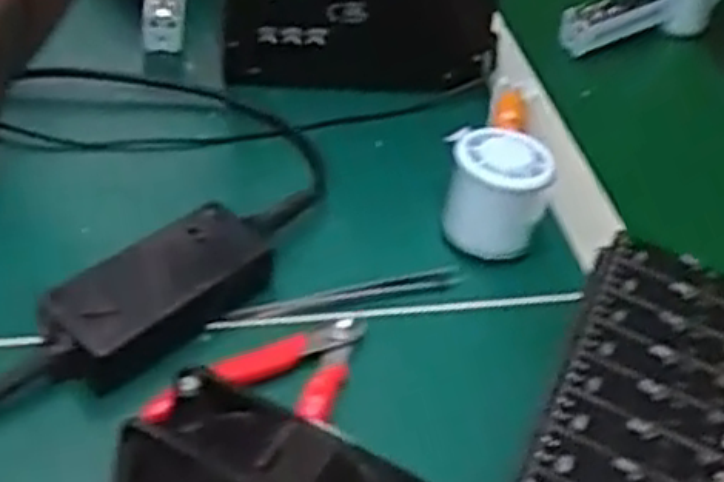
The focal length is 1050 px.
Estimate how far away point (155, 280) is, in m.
0.519
